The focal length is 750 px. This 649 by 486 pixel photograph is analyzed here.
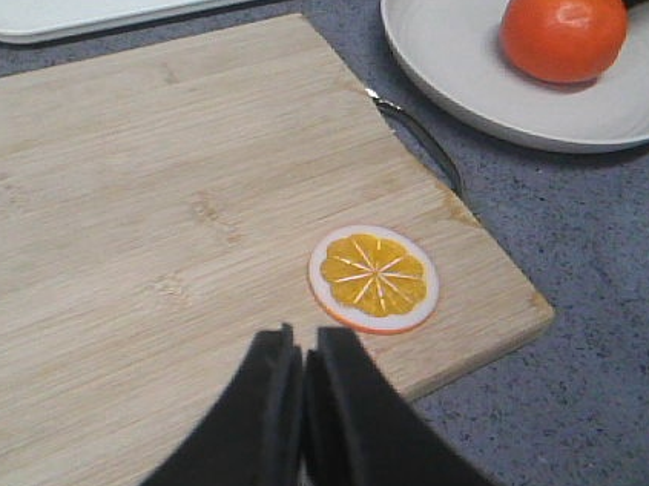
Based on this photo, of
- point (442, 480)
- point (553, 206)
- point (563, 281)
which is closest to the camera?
point (442, 480)

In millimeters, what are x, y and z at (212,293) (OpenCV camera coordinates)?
(-48, 22, 321)

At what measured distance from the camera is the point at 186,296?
1.042 ft

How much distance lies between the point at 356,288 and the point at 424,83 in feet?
0.480

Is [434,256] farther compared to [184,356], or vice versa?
[434,256]

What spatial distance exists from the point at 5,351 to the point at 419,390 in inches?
6.46

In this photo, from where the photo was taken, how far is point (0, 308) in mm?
301

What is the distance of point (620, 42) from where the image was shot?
43.9 centimetres

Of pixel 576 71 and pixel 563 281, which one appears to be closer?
pixel 563 281

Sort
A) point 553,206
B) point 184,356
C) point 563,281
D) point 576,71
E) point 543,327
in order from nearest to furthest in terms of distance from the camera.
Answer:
1. point 184,356
2. point 543,327
3. point 563,281
4. point 553,206
5. point 576,71

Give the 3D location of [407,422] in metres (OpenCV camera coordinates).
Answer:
(0.010, 0.021, 0.091)

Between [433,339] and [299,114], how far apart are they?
0.144 metres

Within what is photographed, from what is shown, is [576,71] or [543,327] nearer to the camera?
[543,327]

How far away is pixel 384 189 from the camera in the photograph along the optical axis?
0.371 m

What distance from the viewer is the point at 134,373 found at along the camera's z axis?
0.293 m

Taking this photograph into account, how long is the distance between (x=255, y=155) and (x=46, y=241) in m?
0.108

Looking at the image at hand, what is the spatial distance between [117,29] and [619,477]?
352mm

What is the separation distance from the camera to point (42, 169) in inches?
13.70

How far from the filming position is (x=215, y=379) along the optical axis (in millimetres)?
297

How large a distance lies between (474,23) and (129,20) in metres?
0.223

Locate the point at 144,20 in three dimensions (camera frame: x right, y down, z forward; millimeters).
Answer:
(-109, -135, 448)

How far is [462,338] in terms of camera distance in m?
0.323

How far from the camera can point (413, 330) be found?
0.323 metres
